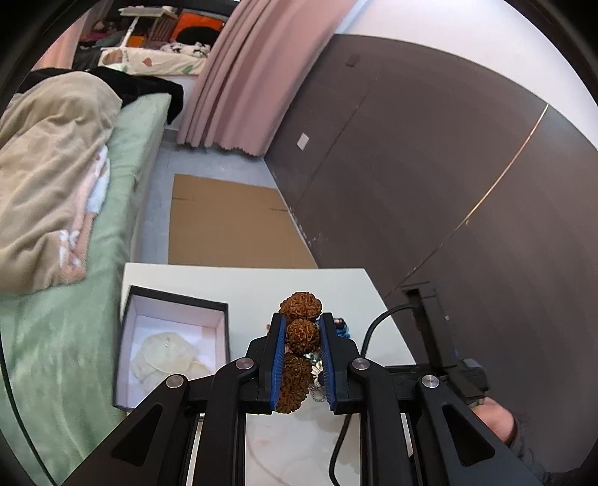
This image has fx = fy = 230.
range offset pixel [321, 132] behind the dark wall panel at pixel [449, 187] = 52.8 cm
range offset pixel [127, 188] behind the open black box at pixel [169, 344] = 13.2 cm
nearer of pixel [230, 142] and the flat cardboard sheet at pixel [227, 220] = the flat cardboard sheet at pixel [227, 220]
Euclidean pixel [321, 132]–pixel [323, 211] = 46.7 cm
